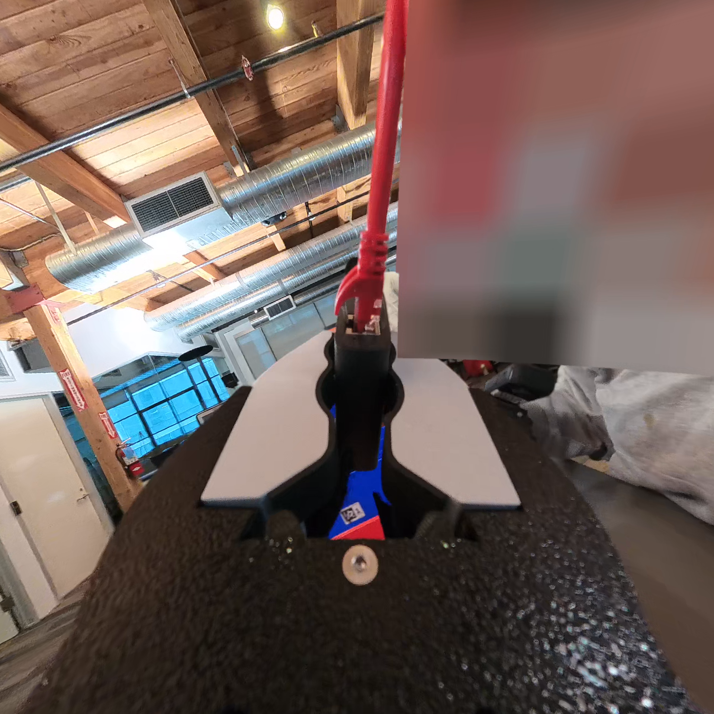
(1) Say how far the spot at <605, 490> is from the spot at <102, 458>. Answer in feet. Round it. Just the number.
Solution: 13
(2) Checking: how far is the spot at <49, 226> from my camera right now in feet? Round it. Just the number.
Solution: 10
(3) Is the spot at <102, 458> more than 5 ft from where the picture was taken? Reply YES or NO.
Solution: YES.
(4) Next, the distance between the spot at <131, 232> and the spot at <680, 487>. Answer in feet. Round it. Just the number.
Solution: 11
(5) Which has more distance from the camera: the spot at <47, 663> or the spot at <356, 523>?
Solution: spot at <47, 663>
